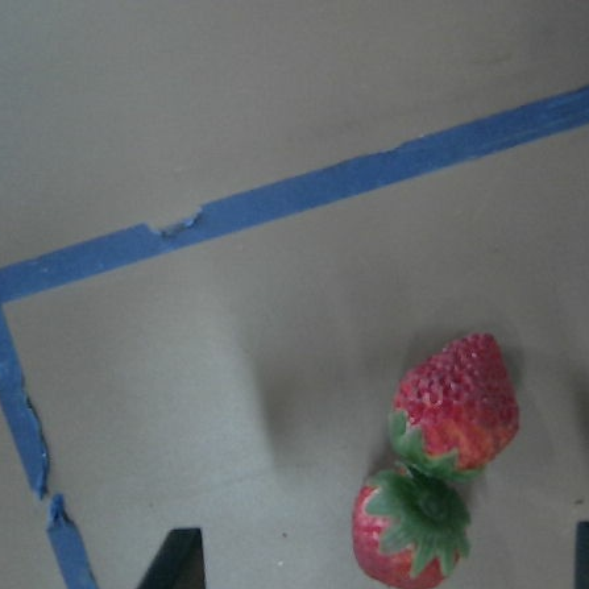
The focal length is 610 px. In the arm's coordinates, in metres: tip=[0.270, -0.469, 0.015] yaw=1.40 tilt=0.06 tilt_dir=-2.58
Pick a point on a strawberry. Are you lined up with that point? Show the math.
Strawberry: at (456, 409)
Going straight down, the gripper lands at: (385, 538)
Error right in the image ≈ 0.018 m
Error up in the image ≈ 0.036 m
Image right, in the arm's axes = (cos(yaw), sin(yaw)) = (cos(1.40), sin(1.40)) = (0.170, 0.985)
Image up, in the arm's axes = (-sin(yaw), cos(yaw)) = (-0.985, 0.170)
Move = error right × image right + error up × image up = 0.018 × (0.170, 0.985) + 0.036 × (-0.985, 0.170) = (-0.032, 0.024) m
Goal = tip + move = (0.270, -0.469) + (-0.032, 0.024) = (0.238, -0.445) m
Length of the move = √((-0.032)² + 0.024²) = 0.040 m
Lined up (within 0.02 m)? 0.040 ≥ 0.02, so no
